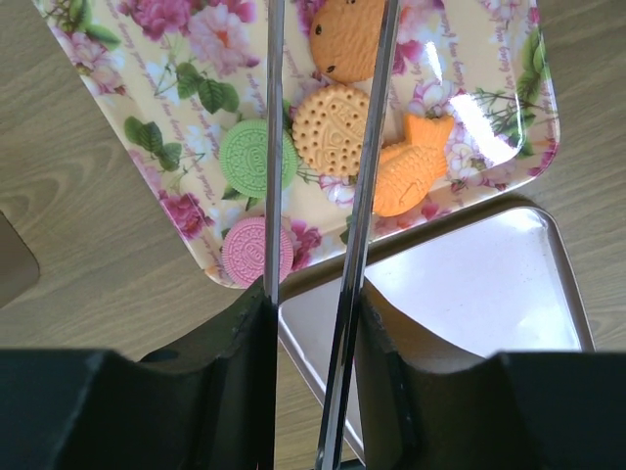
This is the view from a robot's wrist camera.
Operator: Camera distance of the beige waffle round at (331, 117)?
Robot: 19.6 centimeters
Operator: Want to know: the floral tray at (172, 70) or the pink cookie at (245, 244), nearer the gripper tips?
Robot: The pink cookie
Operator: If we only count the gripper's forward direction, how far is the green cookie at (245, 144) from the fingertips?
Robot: 9.1 centimeters
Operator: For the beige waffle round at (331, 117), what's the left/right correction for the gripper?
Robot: Right: 1.0 centimeters
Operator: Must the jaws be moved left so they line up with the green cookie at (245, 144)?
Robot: Yes
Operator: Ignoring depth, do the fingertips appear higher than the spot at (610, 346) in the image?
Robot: Yes
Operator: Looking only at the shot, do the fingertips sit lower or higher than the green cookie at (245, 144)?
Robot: Lower
